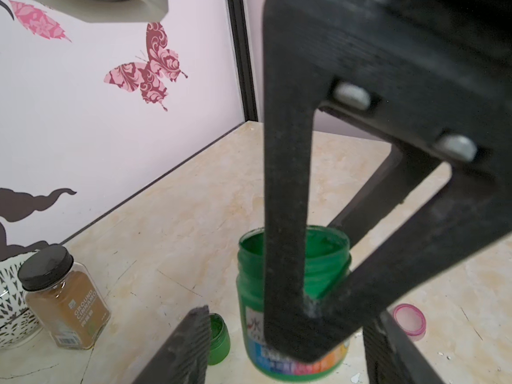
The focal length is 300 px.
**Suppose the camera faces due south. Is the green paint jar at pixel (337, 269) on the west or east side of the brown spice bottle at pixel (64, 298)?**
West.

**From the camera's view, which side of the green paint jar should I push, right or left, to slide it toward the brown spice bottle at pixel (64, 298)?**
Right.

